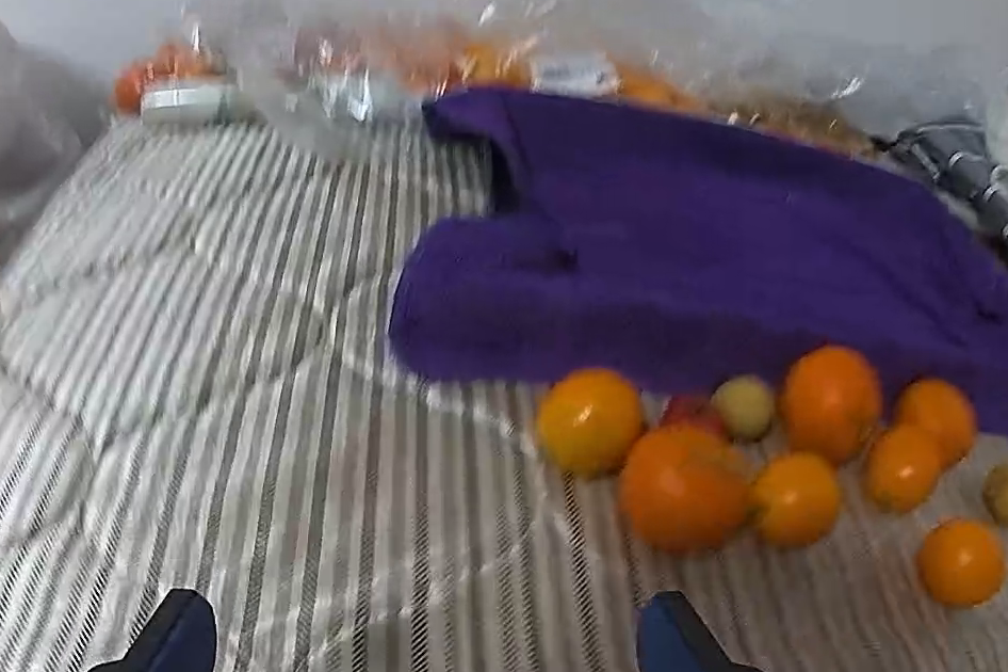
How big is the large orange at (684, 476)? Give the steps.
Physical size ~ 3.7 cm
Edges: (684, 422), (684, 552)
Apparent size = 552 - 422 = 130 px
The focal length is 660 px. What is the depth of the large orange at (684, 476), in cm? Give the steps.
Distance from the camera = focal length * physical size / apparent size = 660 * 3.7 / 130 = 18.8 cm
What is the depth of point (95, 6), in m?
0.420
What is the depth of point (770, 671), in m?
0.159
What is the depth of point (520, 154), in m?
0.328
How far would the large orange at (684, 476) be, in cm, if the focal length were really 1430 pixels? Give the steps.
Distance from the camera = focal length * physical size / apparent size = 1430 * 3.7 / 130 = 40.7 cm
